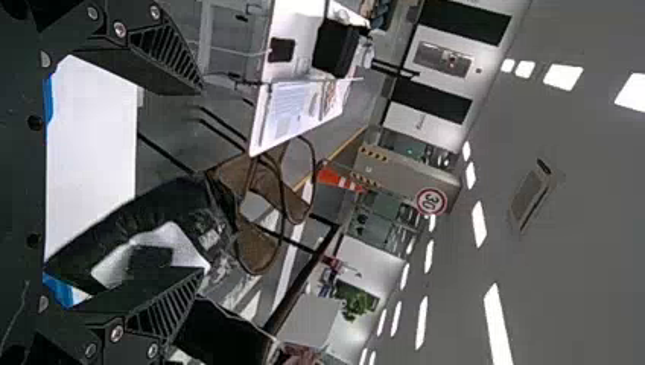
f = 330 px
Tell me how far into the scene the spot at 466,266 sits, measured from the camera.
~5.12 m

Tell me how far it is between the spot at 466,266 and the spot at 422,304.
~1.88 m

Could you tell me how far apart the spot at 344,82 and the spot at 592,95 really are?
~3.03 m

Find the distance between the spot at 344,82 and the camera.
~1.95 m

